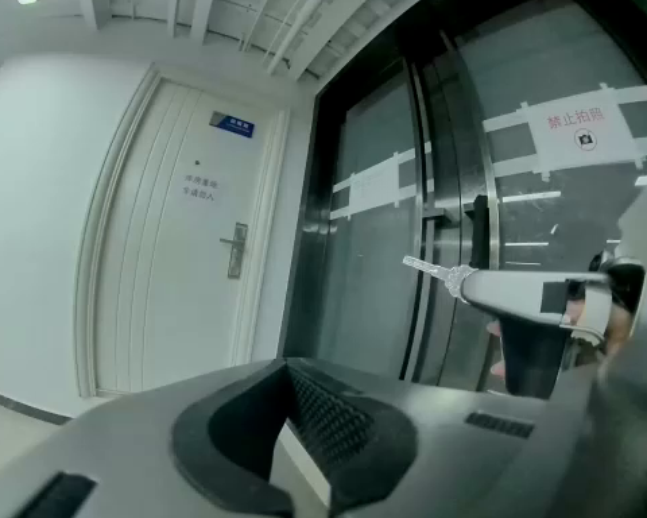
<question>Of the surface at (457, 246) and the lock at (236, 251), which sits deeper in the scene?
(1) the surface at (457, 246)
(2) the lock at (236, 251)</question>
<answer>(2)</answer>
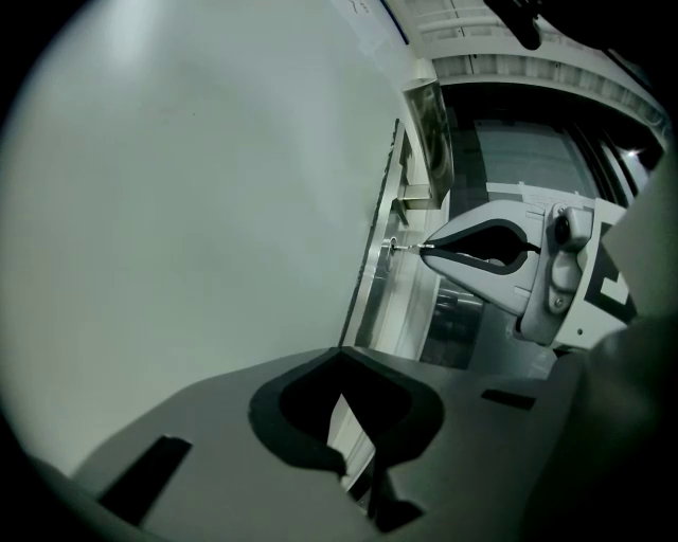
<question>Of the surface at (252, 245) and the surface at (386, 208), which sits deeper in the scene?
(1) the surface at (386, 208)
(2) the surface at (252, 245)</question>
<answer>(1)</answer>
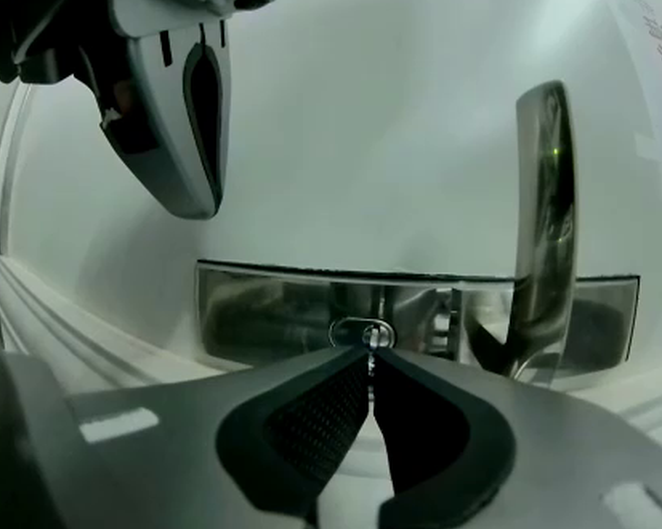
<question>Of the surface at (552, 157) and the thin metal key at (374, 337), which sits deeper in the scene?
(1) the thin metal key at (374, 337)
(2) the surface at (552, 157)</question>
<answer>(1)</answer>
